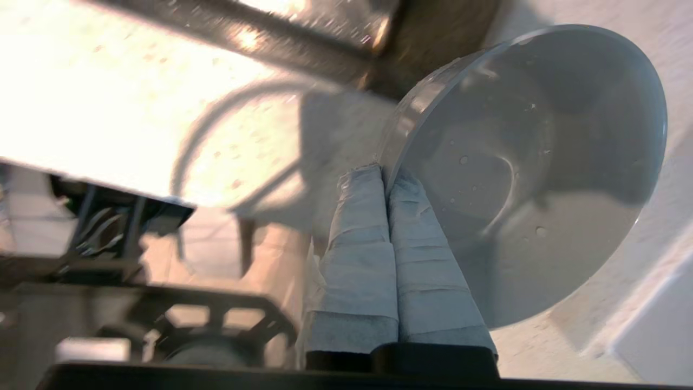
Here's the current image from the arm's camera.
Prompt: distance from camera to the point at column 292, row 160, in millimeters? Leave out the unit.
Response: 222

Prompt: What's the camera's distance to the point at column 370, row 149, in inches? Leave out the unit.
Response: 8.9

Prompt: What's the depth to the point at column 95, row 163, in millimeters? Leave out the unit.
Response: 210

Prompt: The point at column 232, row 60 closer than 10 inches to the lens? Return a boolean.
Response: true

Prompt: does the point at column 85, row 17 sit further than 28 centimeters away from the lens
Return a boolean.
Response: false

